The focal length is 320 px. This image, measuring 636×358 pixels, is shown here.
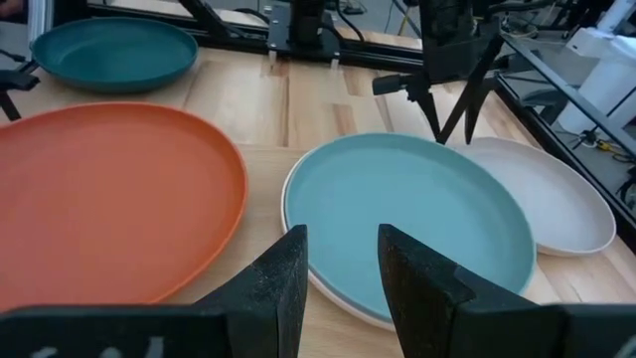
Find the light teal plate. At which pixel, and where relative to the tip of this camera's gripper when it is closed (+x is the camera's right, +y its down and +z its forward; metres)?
(417,214), offset (0.076, 0.010, 0.167)

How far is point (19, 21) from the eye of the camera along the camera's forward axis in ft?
1.57

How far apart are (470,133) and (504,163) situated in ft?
0.24

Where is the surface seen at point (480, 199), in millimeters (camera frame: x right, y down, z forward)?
(143, 16, 281)

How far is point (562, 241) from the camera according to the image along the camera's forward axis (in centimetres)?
35.0

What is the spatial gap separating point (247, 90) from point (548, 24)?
410.5 cm

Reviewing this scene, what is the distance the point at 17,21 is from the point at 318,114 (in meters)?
0.47

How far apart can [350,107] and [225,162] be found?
0.26m

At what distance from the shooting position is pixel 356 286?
0.705 feet

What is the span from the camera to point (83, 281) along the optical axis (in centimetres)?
19.4

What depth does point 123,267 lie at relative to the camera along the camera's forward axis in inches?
8.07

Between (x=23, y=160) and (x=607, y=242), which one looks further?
(x=607, y=242)

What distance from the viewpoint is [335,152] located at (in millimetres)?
299

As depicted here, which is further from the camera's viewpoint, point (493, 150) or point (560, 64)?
point (560, 64)

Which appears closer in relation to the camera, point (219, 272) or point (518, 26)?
point (219, 272)

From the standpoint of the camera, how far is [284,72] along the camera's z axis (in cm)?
51.4

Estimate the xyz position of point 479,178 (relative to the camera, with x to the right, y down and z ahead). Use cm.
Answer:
(14.7, -0.2, 29.0)

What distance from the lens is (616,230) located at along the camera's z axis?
1.240 ft
